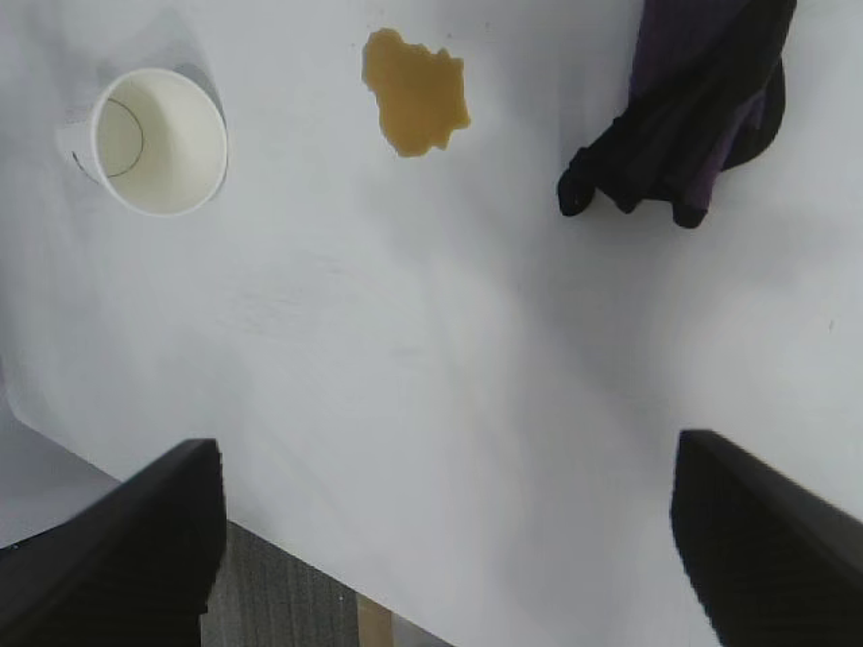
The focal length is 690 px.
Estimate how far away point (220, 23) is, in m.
0.421
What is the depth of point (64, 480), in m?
0.682
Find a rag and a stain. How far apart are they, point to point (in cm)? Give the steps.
Rag: at (687, 115), depth ≈ 23.9 cm
Stain: at (417, 90), depth ≈ 34.2 cm
Offset across the image ≈ 10.4 cm
Depth offset = 34.2 − 23.9 = 10.3 cm
Distance = √(offset across the image² + depth offset²) = √(10.4² + 10.3²) = 14.6 cm
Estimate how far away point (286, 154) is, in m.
0.404
